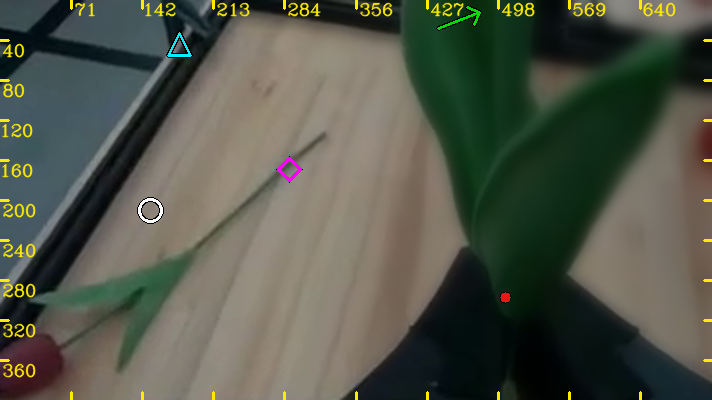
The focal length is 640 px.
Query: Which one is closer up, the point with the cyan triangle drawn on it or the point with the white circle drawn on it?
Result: the point with the white circle drawn on it
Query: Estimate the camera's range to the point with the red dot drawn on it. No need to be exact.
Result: 84mm
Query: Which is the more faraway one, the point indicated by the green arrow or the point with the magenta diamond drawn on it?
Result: the point with the magenta diamond drawn on it
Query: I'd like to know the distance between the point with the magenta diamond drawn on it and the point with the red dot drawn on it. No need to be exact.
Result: 550mm
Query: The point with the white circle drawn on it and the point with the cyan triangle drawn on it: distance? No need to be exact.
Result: 224mm
